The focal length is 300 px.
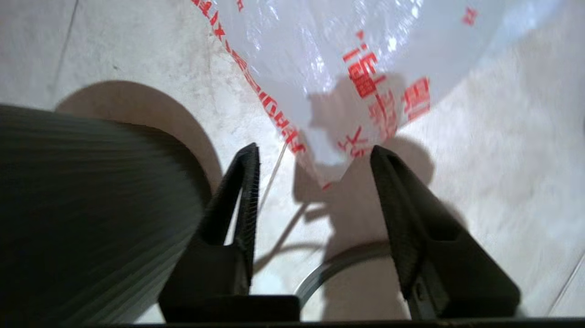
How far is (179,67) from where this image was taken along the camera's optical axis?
33.3cm

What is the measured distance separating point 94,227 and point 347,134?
17.1cm

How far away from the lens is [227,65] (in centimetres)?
32.2

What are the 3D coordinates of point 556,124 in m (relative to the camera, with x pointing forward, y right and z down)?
(0.268, 0.244, -0.038)

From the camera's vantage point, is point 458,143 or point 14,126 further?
point 458,143

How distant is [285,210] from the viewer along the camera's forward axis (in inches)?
12.72

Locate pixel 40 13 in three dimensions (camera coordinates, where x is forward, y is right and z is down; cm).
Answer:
(35.9, -31.0, -18.8)

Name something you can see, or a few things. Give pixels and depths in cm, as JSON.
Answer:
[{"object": "new bag", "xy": [339, 86], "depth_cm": 20.0}]

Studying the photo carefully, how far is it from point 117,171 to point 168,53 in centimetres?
18.2

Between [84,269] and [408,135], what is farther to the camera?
[408,135]

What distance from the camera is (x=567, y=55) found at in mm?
262

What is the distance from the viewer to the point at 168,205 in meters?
0.25

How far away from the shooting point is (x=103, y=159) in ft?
0.67

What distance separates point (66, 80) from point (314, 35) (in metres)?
0.34

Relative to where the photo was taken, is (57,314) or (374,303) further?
(374,303)

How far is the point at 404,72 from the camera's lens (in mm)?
187

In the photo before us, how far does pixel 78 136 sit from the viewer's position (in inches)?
7.85

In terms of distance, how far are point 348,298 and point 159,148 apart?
0.25 metres
